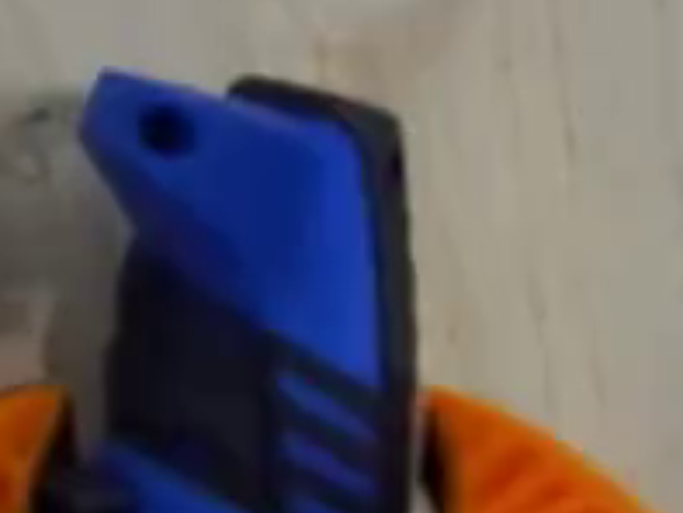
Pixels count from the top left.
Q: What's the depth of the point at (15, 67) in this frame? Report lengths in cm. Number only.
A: 19.0
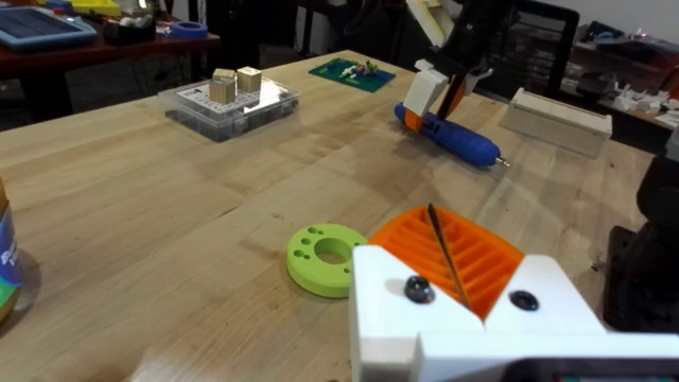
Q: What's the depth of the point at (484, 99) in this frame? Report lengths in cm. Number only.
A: 92.0
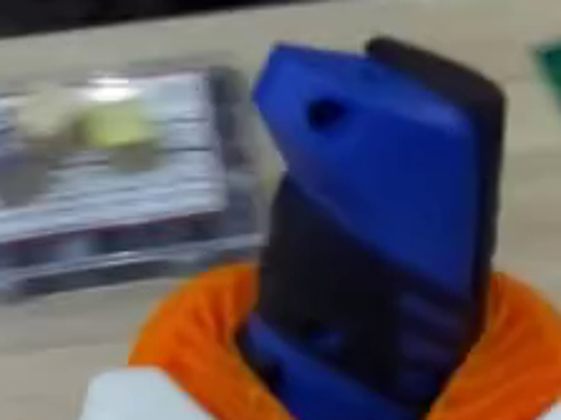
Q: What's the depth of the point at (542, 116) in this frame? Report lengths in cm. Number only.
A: 60.3
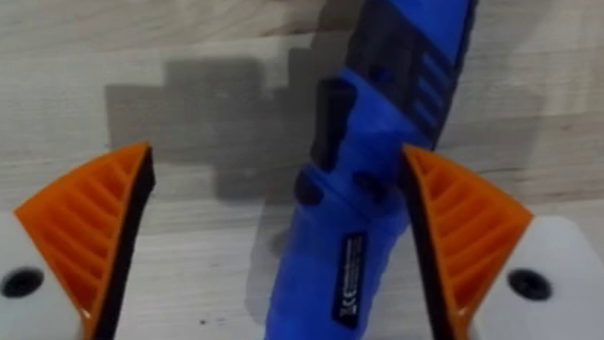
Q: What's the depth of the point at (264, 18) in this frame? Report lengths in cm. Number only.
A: 21.7
